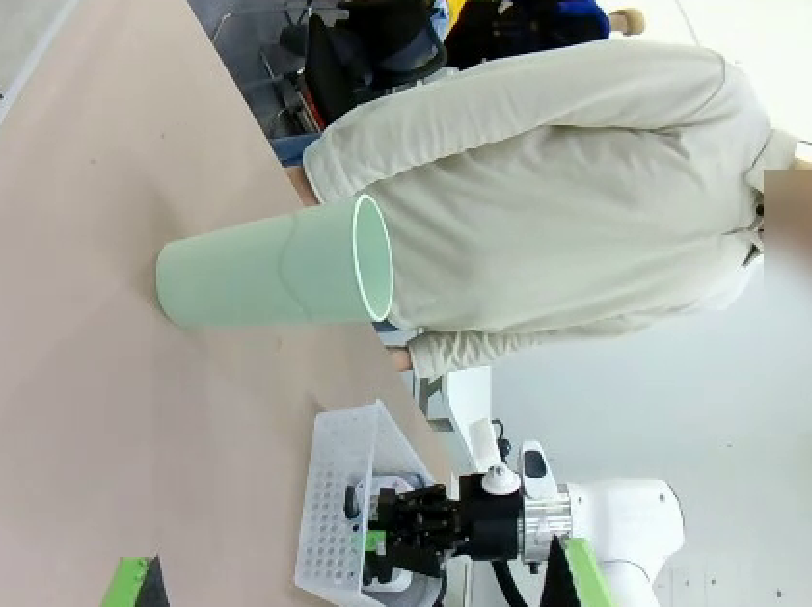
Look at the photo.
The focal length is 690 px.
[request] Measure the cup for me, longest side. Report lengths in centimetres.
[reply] 17.3 cm
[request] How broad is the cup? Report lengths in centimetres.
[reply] 7.4 cm
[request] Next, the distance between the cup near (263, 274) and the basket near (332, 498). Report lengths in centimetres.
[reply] 32.0 cm
